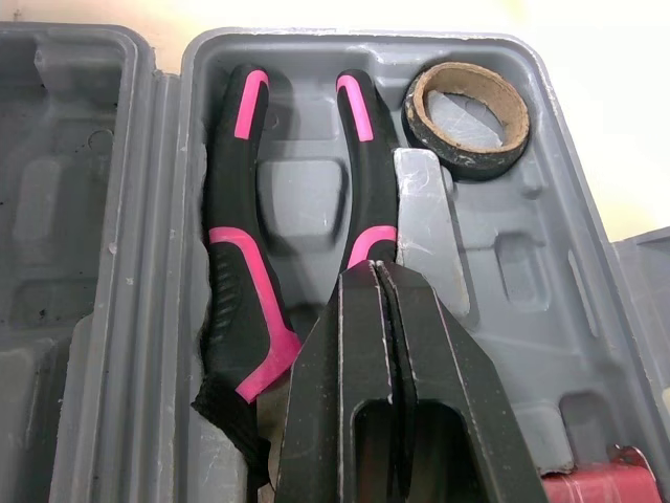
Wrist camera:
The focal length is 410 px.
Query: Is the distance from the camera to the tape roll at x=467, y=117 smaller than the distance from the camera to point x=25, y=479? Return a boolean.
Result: false
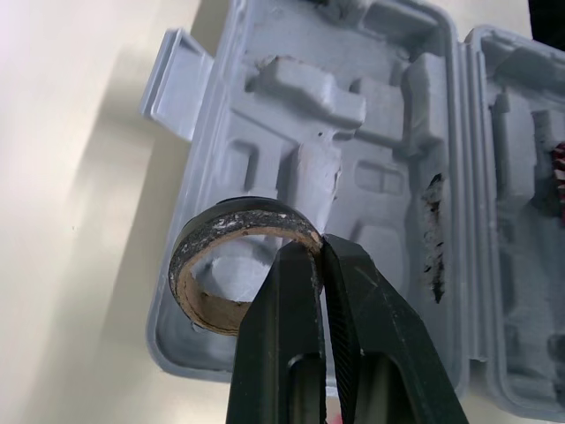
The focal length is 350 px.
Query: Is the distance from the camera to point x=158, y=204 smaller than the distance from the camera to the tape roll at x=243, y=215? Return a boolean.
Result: false
